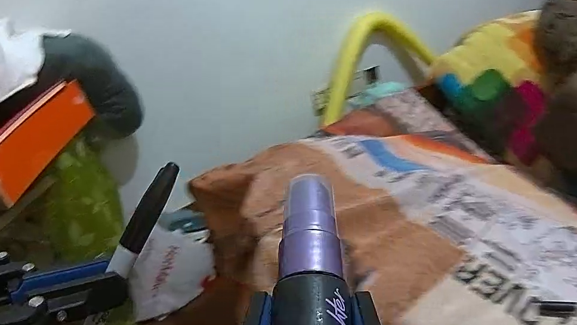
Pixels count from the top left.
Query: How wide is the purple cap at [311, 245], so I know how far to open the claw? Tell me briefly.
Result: My estimate is 1.8 cm.
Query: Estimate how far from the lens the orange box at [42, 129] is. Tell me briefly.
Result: It's roughly 51.6 cm from the lens.
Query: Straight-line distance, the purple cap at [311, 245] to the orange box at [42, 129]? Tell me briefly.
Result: I'd say 63.1 cm.
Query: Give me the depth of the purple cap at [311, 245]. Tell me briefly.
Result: It's about 11.8 cm away.
